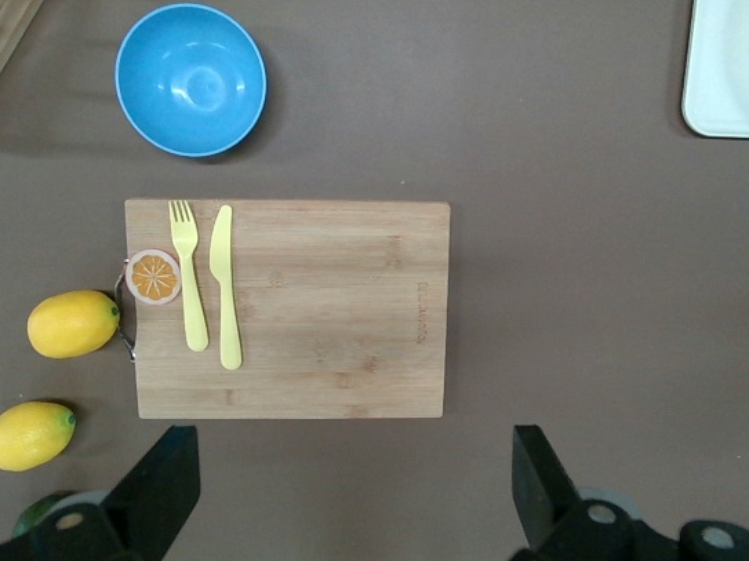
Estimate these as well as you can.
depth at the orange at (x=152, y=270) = 54.5 centimetres
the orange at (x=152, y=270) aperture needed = 5.5 centimetres
